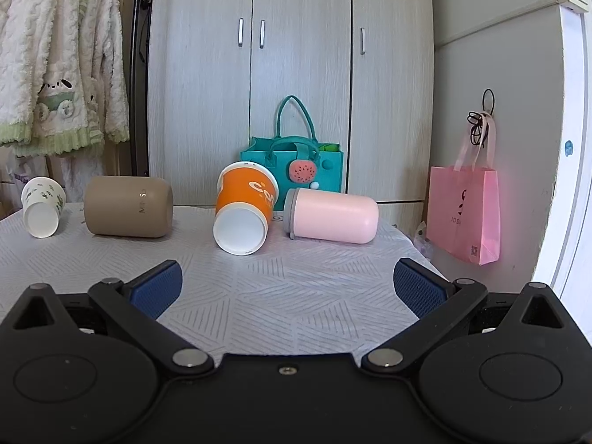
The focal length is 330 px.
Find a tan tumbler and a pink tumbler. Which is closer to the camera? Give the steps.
Tan tumbler: at (118, 206), depth ≈ 35.2 cm
Pink tumbler: at (325, 215), depth ≈ 39.4 cm
Comparison: 35.2 < 39.4
Closer to the camera: tan tumbler
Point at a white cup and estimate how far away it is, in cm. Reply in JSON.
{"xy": [42, 195], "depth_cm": 35.2}
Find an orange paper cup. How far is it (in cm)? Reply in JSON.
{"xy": [249, 191], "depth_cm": 38.7}
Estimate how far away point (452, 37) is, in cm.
103.0
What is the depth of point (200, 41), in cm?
100.4
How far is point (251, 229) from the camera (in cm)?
35.7
